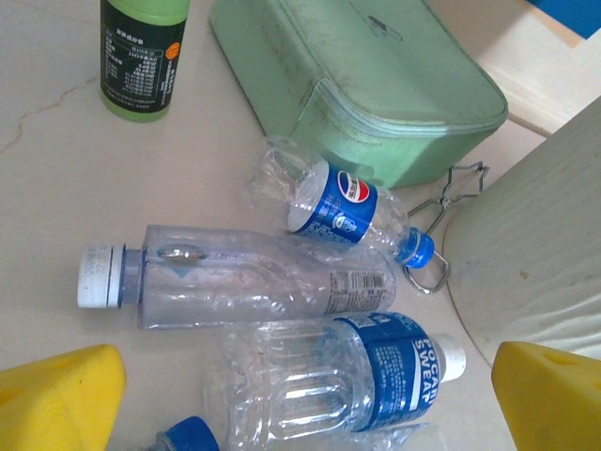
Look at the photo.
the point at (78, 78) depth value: 27 centimeters
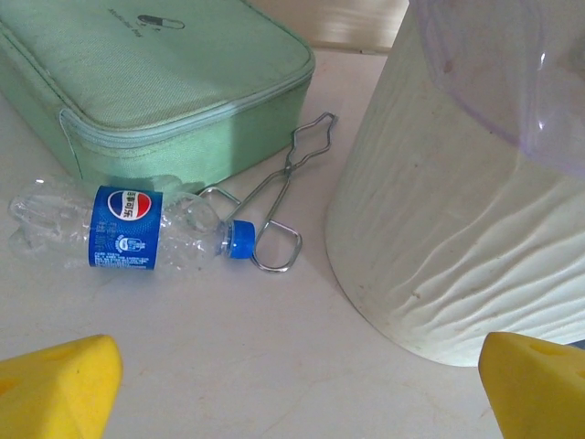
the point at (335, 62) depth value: 52 centimeters
